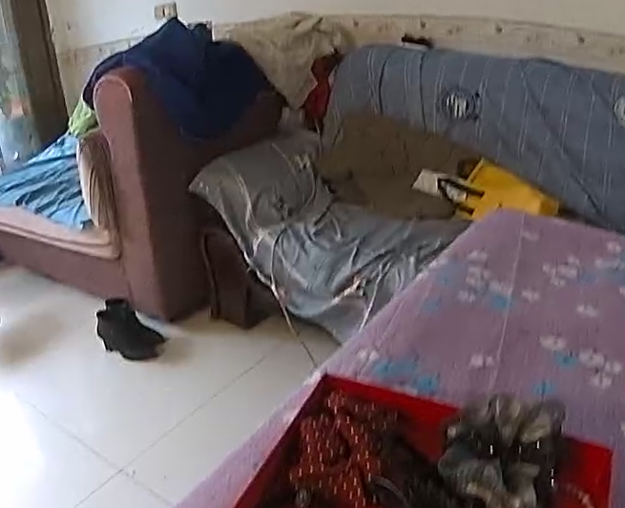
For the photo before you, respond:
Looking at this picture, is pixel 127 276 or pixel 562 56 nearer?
pixel 562 56

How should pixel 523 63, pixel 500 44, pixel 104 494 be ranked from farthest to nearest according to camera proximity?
pixel 500 44, pixel 523 63, pixel 104 494

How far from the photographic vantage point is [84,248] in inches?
84.08

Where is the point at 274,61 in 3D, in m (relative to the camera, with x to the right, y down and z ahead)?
(-0.129, -0.695, 2.024)

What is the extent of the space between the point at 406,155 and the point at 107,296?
1.266 metres

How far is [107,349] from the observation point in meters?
2.004

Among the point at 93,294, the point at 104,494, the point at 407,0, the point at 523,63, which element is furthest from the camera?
the point at 93,294

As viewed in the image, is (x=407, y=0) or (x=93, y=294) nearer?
(x=407, y=0)

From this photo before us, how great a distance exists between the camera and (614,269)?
692mm

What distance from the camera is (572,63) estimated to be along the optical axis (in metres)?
1.808

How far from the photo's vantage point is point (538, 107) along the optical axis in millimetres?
1713

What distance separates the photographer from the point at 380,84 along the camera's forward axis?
80.17 inches

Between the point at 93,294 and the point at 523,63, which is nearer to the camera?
the point at 523,63

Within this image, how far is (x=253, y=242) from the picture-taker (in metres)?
1.790

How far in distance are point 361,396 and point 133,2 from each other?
3118 millimetres

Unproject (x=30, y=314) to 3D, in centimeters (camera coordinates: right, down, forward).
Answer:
(-120.9, 21.2, 231.2)

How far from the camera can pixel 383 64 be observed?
2.054m

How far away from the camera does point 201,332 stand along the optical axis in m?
2.037

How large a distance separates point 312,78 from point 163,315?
1043 mm

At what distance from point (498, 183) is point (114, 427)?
1.345 meters

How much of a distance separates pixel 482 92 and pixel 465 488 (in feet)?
5.570

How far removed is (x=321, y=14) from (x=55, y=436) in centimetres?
192.3

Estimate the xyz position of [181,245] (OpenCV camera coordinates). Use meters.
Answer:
(-0.445, -0.037, 1.992)
